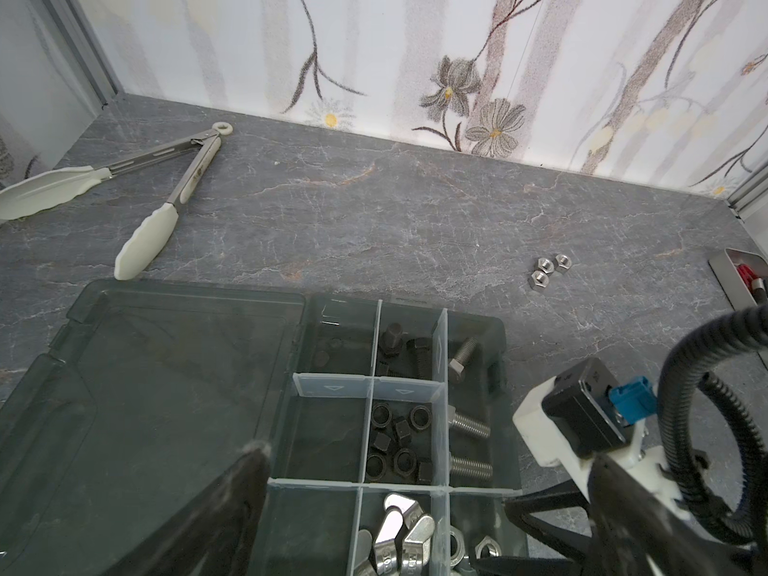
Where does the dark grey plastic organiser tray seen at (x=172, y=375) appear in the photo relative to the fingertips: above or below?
above
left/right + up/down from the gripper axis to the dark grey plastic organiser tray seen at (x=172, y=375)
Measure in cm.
left: 22.6cm / down: 11.0cm
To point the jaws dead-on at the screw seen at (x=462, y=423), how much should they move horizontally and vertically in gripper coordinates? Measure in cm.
right: 3.6cm / down: 15.9cm
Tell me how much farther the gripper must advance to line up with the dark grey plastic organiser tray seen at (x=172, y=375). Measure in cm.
16.5cm
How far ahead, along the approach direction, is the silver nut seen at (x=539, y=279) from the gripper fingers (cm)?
33.6cm
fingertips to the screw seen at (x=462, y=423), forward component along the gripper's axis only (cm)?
15.5cm
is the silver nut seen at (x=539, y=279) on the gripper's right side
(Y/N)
Y
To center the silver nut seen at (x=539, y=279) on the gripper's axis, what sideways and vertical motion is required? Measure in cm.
right: 15.9cm / down: 10.6cm
